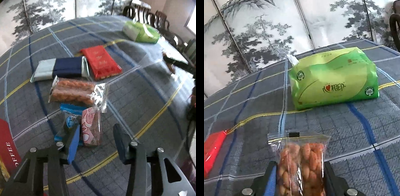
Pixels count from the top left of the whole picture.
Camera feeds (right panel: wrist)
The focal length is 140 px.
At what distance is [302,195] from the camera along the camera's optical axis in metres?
0.084

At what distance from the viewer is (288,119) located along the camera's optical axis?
19.9cm

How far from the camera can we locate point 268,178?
0.269 feet

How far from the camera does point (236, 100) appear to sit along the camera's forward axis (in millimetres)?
364

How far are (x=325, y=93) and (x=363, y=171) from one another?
11.3 centimetres

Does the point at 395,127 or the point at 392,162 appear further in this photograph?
the point at 395,127

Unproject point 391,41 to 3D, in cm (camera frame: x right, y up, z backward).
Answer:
(75.0, 52.8, -97.1)

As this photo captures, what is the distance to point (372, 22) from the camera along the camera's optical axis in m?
0.900

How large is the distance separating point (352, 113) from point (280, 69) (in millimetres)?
321

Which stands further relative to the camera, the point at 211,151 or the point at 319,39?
the point at 319,39

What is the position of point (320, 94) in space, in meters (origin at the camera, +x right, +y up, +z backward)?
(0.026, 0.005, -0.195)

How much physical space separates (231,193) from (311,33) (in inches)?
40.49

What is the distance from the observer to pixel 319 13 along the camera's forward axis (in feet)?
2.891

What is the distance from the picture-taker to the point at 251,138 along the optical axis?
0.638 ft

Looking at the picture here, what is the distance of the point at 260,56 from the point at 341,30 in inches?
24.38

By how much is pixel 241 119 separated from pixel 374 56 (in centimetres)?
35.1

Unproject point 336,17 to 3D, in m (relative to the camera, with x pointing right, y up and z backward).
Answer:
(0.251, 0.605, -0.896)

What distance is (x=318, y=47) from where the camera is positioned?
1.021 meters

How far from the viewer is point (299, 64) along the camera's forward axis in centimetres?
22.1

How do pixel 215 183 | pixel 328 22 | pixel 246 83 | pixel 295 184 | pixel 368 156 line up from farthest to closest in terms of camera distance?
pixel 328 22
pixel 246 83
pixel 215 183
pixel 368 156
pixel 295 184

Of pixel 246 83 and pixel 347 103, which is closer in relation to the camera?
pixel 347 103

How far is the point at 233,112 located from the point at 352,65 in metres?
0.274

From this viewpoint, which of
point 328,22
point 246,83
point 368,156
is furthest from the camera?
point 328,22
